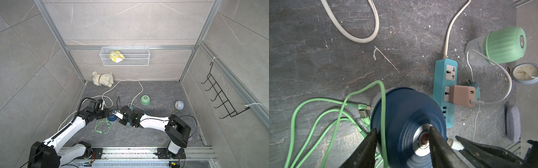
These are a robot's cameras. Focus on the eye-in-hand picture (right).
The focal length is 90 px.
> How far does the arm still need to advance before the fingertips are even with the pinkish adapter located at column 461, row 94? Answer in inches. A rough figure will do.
4 in from the fingertips.
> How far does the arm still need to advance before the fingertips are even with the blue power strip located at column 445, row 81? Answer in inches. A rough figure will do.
5 in from the fingertips.
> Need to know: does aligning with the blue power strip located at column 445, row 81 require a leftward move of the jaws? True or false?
false
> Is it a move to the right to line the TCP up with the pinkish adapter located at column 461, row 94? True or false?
true
